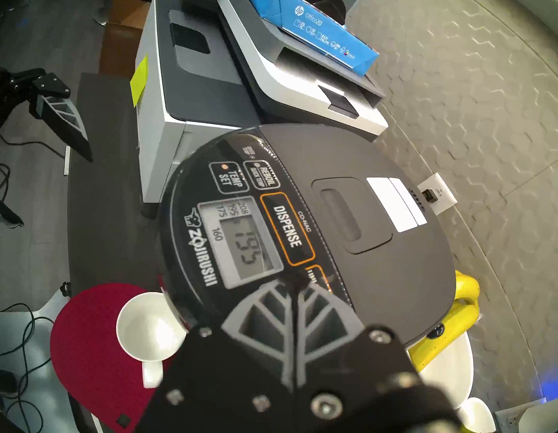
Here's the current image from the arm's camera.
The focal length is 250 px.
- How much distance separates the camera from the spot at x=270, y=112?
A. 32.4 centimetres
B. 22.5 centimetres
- A.
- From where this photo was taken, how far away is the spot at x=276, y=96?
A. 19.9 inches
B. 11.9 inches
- B.
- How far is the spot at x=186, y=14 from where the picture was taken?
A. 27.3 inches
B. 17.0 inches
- B.
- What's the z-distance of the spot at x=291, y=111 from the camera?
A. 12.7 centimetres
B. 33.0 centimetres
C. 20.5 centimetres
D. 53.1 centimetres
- B.
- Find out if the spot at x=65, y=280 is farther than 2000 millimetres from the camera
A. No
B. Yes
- A.
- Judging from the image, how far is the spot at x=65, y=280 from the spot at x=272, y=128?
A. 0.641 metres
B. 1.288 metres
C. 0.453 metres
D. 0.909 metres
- B.
